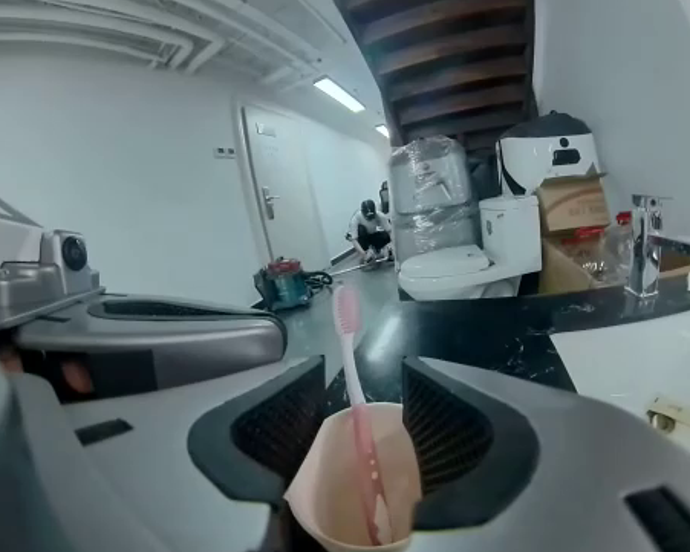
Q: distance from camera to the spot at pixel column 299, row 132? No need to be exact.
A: 2.64 m
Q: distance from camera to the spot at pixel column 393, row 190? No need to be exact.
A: 1.40 m
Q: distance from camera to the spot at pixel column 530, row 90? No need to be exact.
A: 1.22 m
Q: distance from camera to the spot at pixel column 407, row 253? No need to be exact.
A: 1.48 m
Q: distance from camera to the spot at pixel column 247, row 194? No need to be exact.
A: 2.09 m
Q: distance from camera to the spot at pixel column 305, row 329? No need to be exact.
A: 1.79 m
